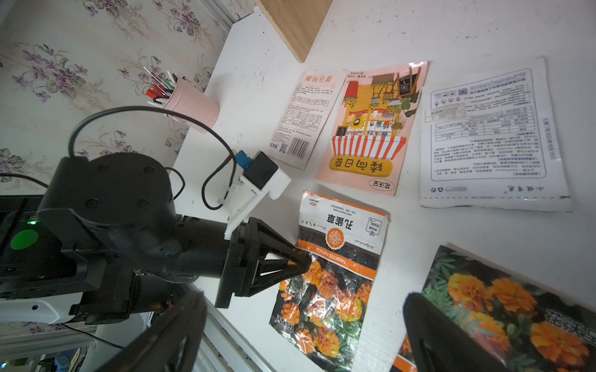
Query: When you look at this picture and think about how far things are from the camera, which would you say is nearer, point [189, 221] or point [78, 213]?
A. point [189, 221]
B. point [78, 213]
Result: B
Query: When you look at this picture and think about how far things are from the camera, which would you say is nearer, point [494, 243] or point [432, 195]?
A. point [432, 195]
B. point [494, 243]
Result: B
Query: When you look at this picture and think about how far things are from the camera, which would you say is nearer, point [415, 20] or point [303, 352]?
A. point [303, 352]
B. point [415, 20]
Result: A
